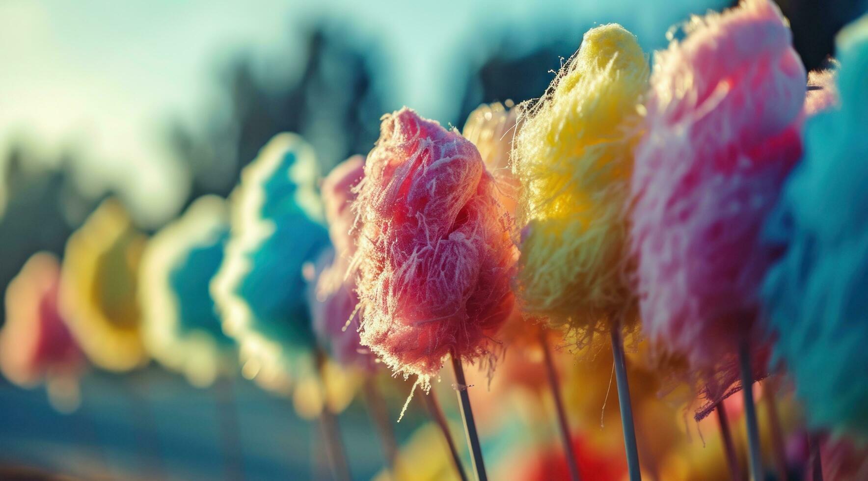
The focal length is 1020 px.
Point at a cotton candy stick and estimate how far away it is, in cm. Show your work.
Position in the image: (727, 442)
Endpoints: (718, 404), (736, 479)
Size in the image = sqrt((736 - 718)**2 + (479 - 404)**2) = 77 px
Real size ~ 6.8 cm
Depth = focal length * real size / size in the image = 1020 * 6.8 / 77 = 90.1 cm
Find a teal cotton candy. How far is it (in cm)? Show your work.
Position in the image: (272, 261)
Endpoints: (265, 387), (282, 135)
Size in the image = sqrt((282 - 265)**2 + (387 - 135)**2) = 253 px
Real size ~ 30.6 cm
Depth = focal length * real size / size in the image = 1020 * 30.6 / 253 = 123.4 cm
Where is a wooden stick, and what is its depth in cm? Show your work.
Position in the image: (626, 405)
Endpoints: (615, 325), (635, 479)
Size in the image = sqrt((635 - 615)**2 + (479 - 325)**2) = 155 px
Real size ~ 13.0 cm
Depth = focal length * real size / size in the image = 1020 * 13.0 / 155 = 85.5 cm
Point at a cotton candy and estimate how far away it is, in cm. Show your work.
Position in the image: (580, 185)
Endpoints: (564, 323), (601, 26)
Size in the image = sqrt((601 - 564)**2 + (323 - 26)**2) = 299 px
Real size ~ 24.0 cm
Depth = focal length * real size / size in the image = 1020 * 24.0 / 299 = 81.9 cm
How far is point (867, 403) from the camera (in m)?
0.664
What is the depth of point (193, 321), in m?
1.520
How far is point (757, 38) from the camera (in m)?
0.713
